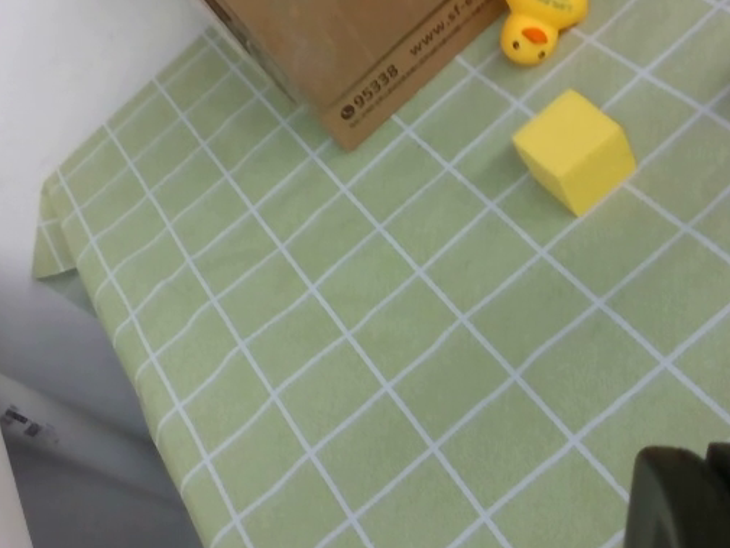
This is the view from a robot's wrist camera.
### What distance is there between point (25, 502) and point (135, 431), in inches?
About 4.8 in

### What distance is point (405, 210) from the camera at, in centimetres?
About 47.3 cm

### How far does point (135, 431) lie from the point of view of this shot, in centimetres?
About 89.4 cm

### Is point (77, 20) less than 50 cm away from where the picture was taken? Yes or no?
No

